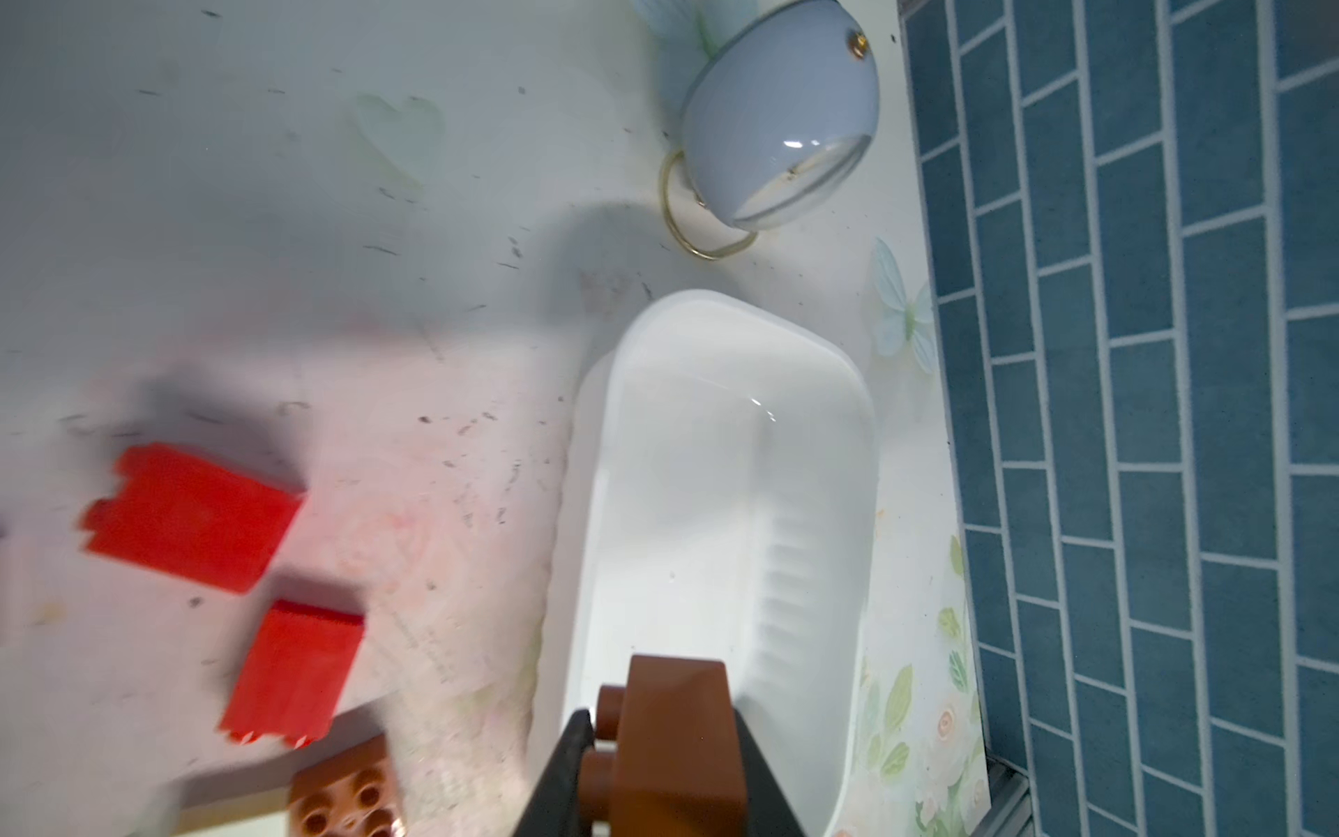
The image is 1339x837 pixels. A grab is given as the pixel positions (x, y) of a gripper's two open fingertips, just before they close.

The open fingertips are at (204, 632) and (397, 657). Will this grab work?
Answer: Yes

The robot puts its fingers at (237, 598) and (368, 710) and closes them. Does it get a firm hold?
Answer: Yes

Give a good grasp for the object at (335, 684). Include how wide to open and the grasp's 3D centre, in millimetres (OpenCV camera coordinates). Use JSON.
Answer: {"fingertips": [[209, 658], [375, 681]], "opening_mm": 54, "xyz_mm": [-133, 74, 176]}

